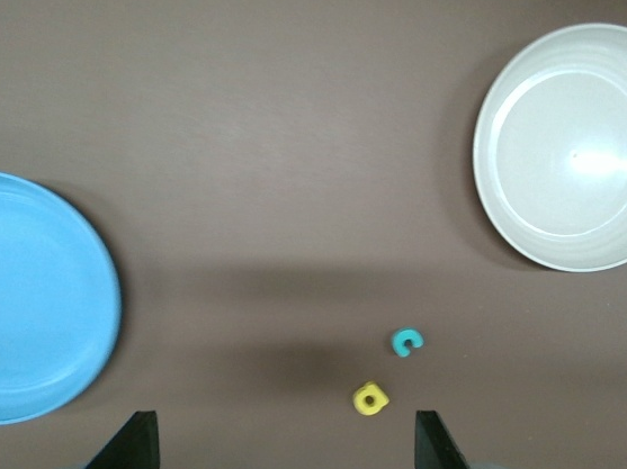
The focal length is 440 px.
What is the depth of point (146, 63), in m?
0.34
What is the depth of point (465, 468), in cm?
11.6
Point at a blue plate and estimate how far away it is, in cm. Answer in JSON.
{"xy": [35, 283], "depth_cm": 34.9}
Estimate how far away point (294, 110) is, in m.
0.35
